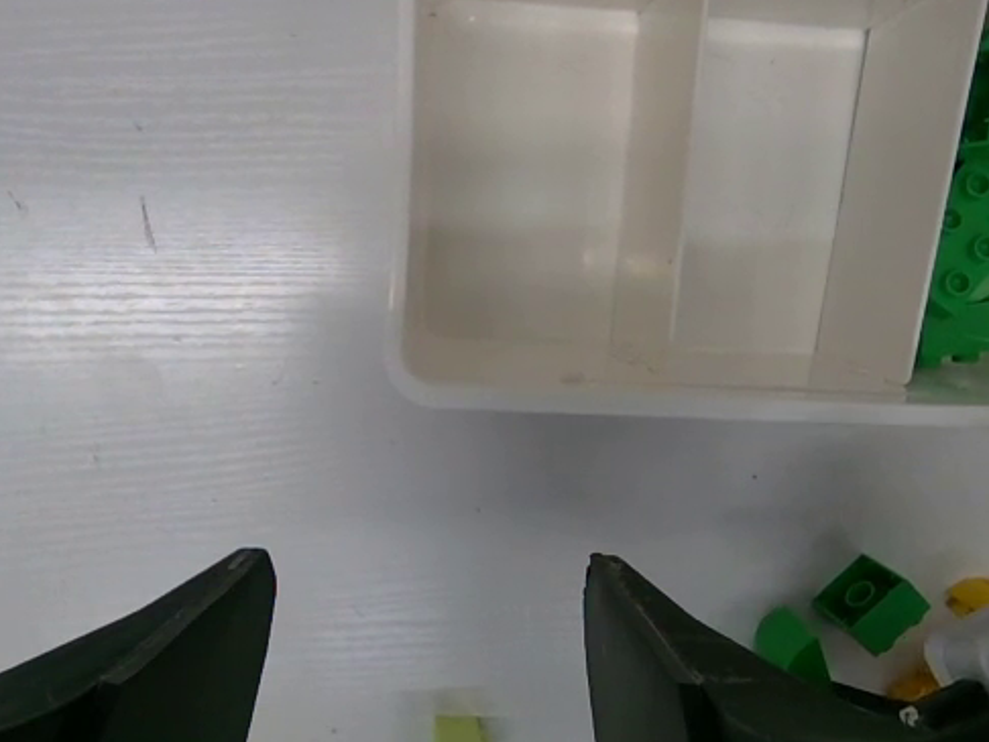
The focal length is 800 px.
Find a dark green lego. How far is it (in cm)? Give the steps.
Pixel: (869, 600)
Edge pixels: (841, 575), (901, 635)
Size in the image = sqrt((901 - 841)^2 + (635 - 575)^2) = 85 px
Actual size ≈ 3.5 cm
Depth = focal length * actual size / size in the image = 800 * 3.5 / 85 = 32.9 cm
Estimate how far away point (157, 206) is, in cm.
29.3
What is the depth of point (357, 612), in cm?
34.3
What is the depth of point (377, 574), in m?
0.34
